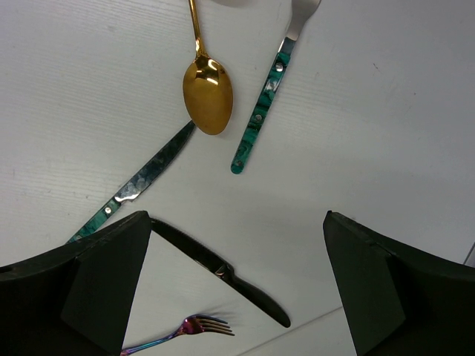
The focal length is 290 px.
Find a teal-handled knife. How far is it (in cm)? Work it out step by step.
Position in the image: (160, 161)
Opposite edges: (128, 180), (140, 193)
Size in pixels = √((140 - 128)² + (193 - 180)²) = 18 px
Physical size ≈ 1.7 cm
Depth = focal length × physical size / size in pixels = 290 × 1.7 / 18 = 27.4 cm
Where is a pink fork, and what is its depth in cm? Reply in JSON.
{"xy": [195, 324], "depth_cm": 33.8}
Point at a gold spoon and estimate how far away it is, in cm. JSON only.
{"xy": [206, 83], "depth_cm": 24.3}
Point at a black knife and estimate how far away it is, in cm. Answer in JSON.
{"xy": [179, 239], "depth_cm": 30.5}
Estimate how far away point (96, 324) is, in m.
0.095
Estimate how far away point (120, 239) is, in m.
0.113
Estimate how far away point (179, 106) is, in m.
0.266
